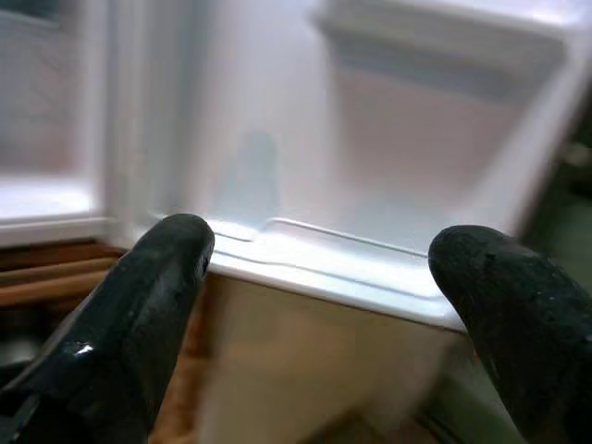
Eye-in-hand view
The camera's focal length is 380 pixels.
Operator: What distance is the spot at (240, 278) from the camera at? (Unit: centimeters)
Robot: 36.3 centimeters
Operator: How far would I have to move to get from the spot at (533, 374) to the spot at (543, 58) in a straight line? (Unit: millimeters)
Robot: 298 millimeters
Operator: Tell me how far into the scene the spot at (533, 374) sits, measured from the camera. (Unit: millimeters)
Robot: 67 millimeters
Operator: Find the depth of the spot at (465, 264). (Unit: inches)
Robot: 3.4 inches
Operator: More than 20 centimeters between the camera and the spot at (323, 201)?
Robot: yes
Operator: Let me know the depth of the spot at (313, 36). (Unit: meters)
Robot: 0.328 meters
